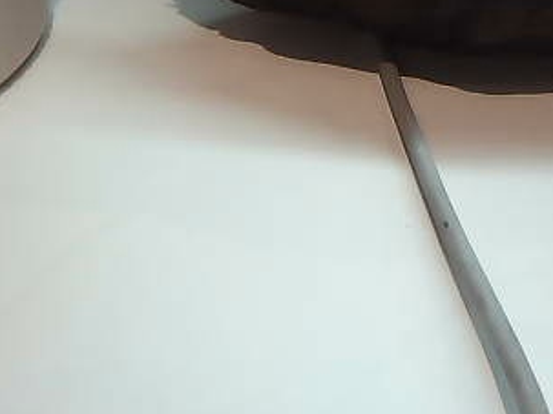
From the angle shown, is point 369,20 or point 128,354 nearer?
point 128,354

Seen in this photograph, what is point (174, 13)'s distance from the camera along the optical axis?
397 millimetres

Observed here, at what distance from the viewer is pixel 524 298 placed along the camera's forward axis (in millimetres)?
242

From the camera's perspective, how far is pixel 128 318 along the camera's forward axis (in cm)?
25.6

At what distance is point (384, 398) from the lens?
0.224 metres

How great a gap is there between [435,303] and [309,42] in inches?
6.25

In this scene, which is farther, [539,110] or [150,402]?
[539,110]

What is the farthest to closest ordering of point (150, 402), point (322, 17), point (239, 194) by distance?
1. point (322, 17)
2. point (239, 194)
3. point (150, 402)

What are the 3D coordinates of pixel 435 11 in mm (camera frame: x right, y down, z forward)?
(60, -74, 309)

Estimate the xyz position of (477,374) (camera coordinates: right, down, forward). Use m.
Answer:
(0.054, 0.045, 0.226)

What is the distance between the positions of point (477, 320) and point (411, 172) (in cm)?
7.1

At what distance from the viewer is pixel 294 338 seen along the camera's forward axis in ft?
0.795

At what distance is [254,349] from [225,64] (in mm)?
156

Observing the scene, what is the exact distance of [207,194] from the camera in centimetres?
29.5

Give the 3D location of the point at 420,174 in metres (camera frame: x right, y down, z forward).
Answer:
(0.050, -0.011, 0.285)

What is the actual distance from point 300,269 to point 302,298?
1.2 cm

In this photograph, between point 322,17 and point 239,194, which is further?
point 322,17

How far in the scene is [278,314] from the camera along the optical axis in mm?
250

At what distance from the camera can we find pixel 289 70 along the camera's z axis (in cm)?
34.9

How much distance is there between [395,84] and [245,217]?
3.43 inches

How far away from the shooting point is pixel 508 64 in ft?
1.100

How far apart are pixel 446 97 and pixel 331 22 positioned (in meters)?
0.079

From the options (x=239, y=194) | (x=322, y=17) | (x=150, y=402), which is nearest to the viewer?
(x=150, y=402)
